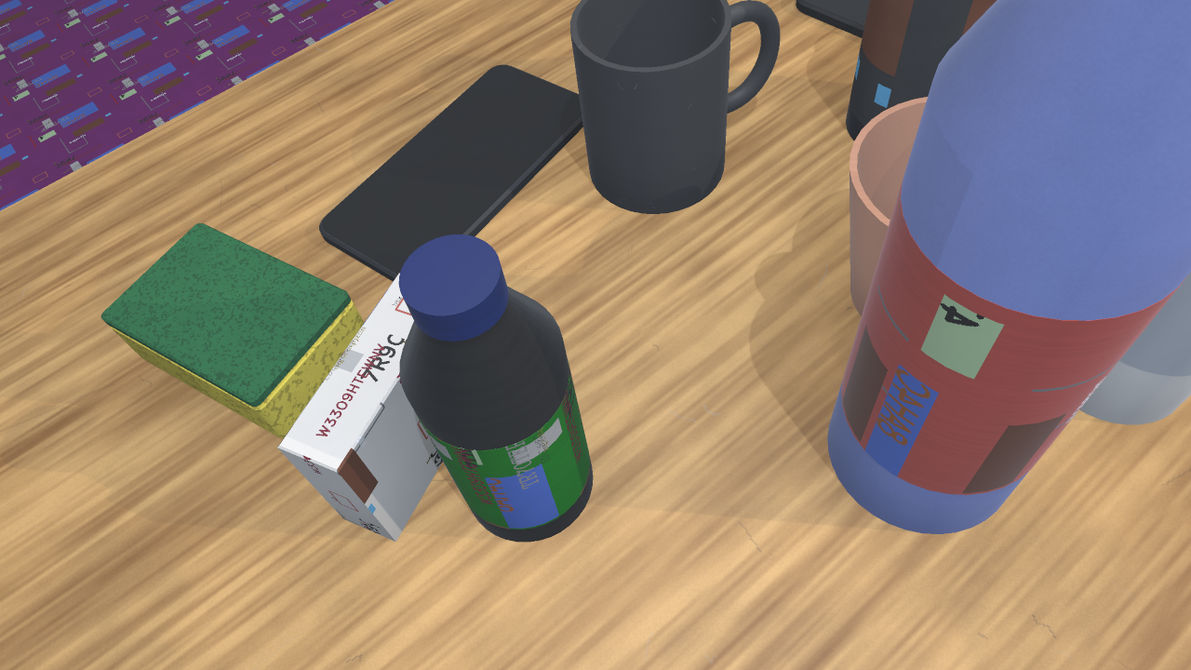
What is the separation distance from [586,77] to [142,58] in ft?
5.137

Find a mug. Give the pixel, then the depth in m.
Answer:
(662, 108), 0.381 m

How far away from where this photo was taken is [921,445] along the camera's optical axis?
279mm

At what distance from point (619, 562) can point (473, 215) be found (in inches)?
7.96

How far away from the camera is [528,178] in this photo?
45.7 centimetres

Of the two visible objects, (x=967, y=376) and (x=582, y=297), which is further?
(x=582, y=297)

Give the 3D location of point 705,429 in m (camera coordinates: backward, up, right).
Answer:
(-0.366, -0.042, 0.049)

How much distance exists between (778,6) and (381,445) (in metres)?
0.386

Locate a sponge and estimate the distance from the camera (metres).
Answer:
(237, 326), 0.376 metres

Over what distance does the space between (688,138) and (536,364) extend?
0.606ft

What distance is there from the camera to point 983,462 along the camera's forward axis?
0.905 feet

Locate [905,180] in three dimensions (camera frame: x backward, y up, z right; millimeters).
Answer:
(-229, 43, 86)

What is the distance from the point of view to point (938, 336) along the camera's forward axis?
0.236m

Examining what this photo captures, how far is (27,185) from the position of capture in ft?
4.704

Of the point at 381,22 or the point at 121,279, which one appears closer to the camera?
the point at 121,279

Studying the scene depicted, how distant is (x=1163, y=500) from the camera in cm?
33.0

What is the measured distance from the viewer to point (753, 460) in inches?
14.02

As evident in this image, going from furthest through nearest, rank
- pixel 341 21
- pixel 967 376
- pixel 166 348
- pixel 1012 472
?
pixel 341 21
pixel 166 348
pixel 1012 472
pixel 967 376

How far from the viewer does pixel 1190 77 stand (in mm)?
161
